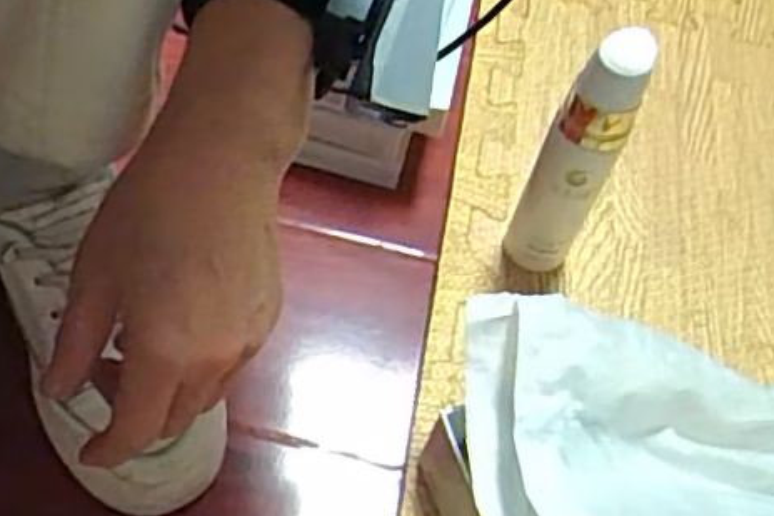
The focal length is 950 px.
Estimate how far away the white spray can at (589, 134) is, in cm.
53.6
